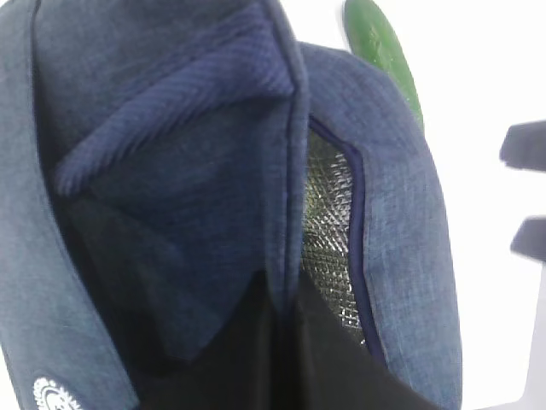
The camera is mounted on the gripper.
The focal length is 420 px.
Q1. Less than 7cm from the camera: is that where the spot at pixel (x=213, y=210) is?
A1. no

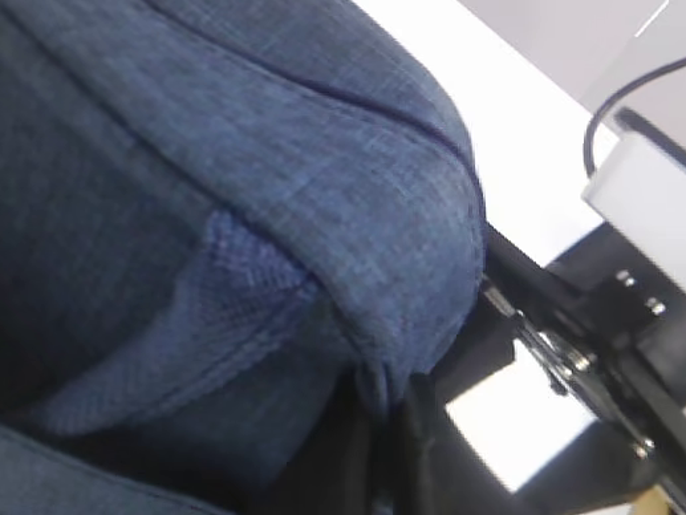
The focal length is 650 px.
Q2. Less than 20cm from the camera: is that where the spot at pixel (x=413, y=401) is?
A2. yes

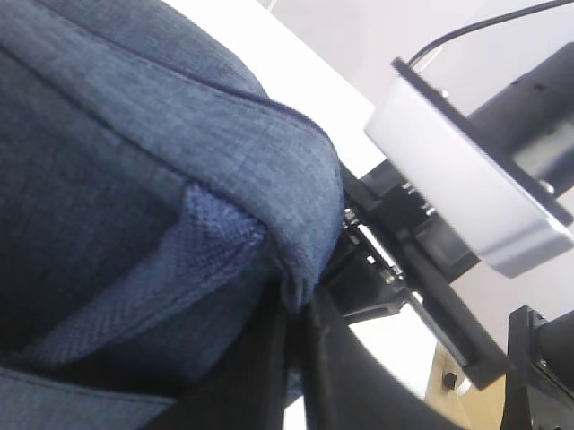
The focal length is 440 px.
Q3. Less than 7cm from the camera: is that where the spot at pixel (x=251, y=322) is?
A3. no

